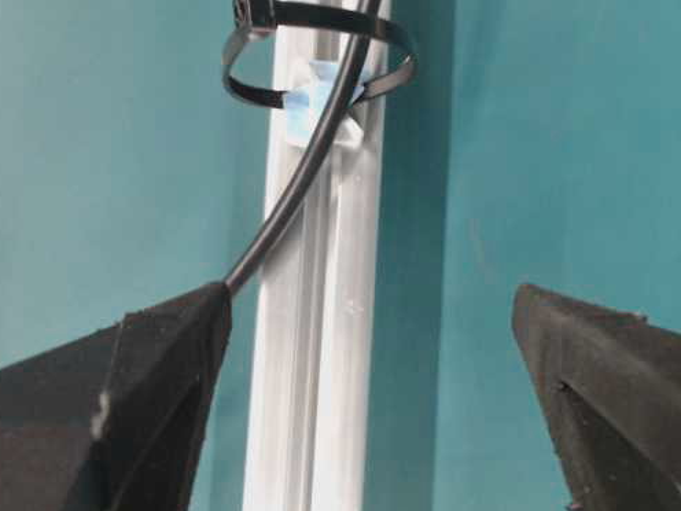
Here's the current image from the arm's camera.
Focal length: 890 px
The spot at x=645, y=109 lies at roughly 0.265 m from the camera.
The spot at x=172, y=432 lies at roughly 0.127 m from the camera.
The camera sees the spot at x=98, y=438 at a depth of 0.089 m.
